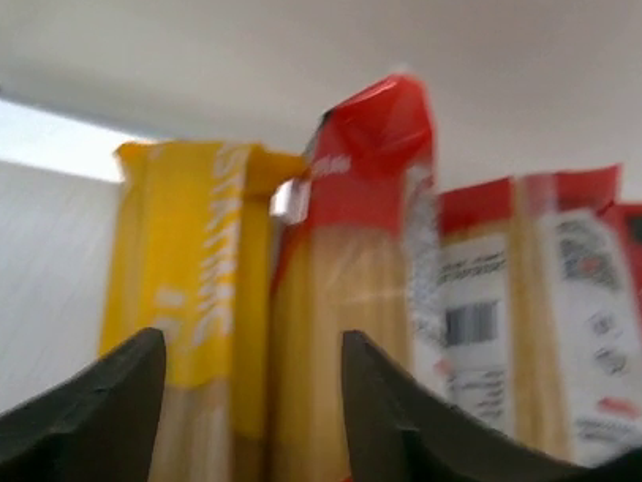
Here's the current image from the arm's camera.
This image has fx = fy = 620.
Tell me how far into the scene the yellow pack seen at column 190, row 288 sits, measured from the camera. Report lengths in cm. ~20.4 cm
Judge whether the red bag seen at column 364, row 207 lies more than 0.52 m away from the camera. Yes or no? no
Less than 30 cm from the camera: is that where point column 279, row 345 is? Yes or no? yes
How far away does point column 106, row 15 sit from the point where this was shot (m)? ~0.399 m
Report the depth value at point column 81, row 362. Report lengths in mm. ~228 mm
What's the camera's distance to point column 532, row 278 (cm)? ~23.8 cm
